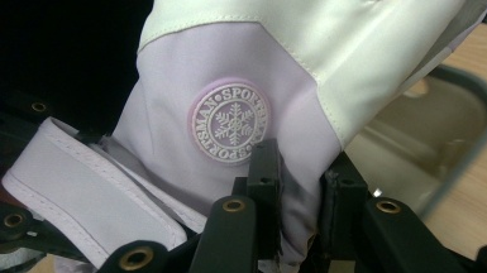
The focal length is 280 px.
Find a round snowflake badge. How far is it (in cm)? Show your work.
Pixel: (229, 115)
Endpoints: (202, 150), (259, 94)
Size in pixels = √((259 - 202)² + (150 - 94)²) = 80 px
Physical size ≈ 2.7 cm
Depth = focal length × physical size / size in pixels = 280 × 2.7 / 80 = 9.4 cm
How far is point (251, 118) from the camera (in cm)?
9.1
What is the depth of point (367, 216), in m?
0.071
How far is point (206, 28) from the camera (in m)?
0.080
